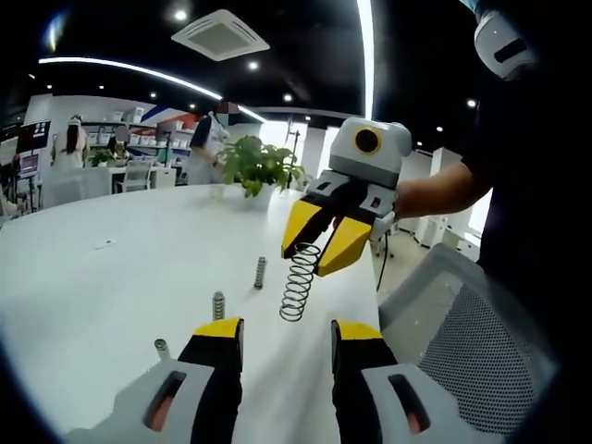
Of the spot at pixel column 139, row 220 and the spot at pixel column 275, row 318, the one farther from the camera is the spot at pixel column 139, row 220.
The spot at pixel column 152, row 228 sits 0.45 metres from the camera.
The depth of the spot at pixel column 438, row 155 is 3.57 metres.
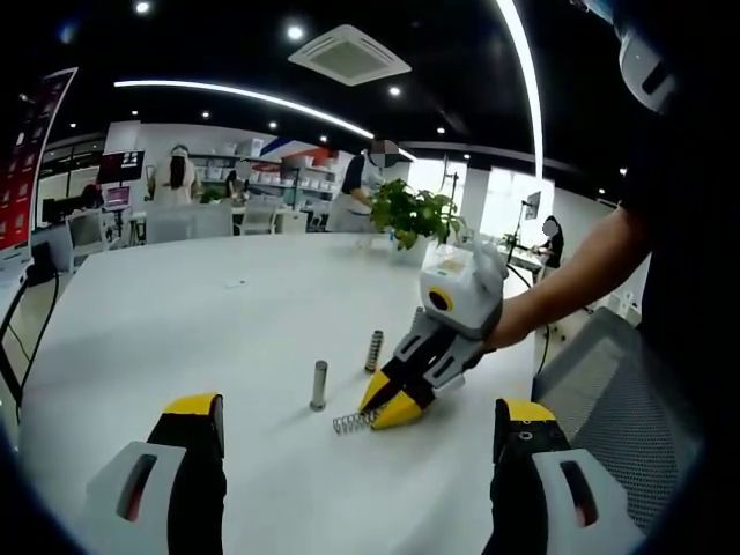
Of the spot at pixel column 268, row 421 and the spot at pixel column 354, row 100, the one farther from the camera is the spot at pixel column 354, row 100.
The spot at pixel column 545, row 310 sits 0.22 metres from the camera.
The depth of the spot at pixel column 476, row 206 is 4.77 metres.
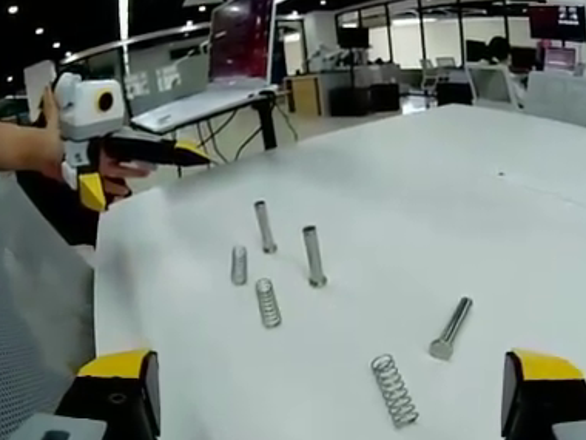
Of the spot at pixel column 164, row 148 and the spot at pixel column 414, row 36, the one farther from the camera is the spot at pixel column 414, row 36.
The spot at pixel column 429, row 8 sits 4.85 metres from the camera.
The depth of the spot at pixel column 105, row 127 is 0.33 metres.
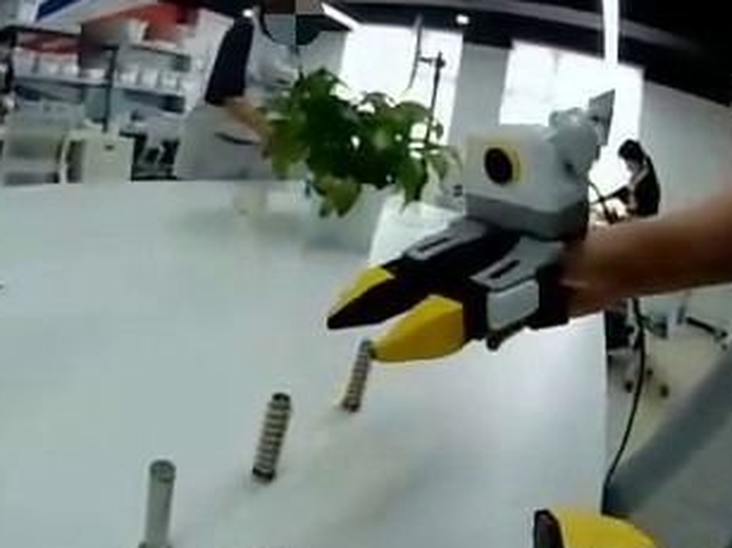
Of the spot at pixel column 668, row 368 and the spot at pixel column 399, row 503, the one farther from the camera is the spot at pixel column 668, row 368.
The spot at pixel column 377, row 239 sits 1.11 metres from the camera.
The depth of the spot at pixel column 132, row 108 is 4.56 metres.
